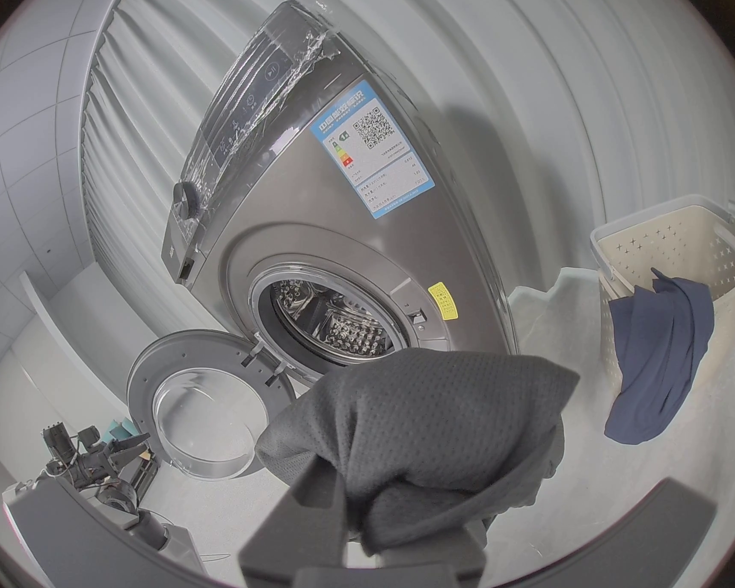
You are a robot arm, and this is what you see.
How far does the surface at x=535, y=194 lie from the point of view of this shot? Reply in plain English.
In this image, the depth of the surface at x=535, y=194 is roughly 55.0 cm.
How far does the surface at x=174, y=356 sit from the surface at x=176, y=310? Reply in plain English.
The real-world distance between the surface at x=176, y=310 and the surface at x=174, y=356 is approximately 200.6 cm.
Estimate how far from the lens the surface at x=457, y=125 is. Reply in plain English.
The surface at x=457, y=125 sits 53.9 cm from the camera.
Let me know whether the surface at x=317, y=250 is farther from the camera than 54 cm. Return a boolean.
False
Would you say the surface at x=284, y=220 is behind the surface at x=320, y=161, depth-wise, from the camera's view? Return a boolean.
True
Find the depth of the surface at x=174, y=356. Reply in plain English.
The camera sees the surface at x=174, y=356 at a depth of 37.9 cm.
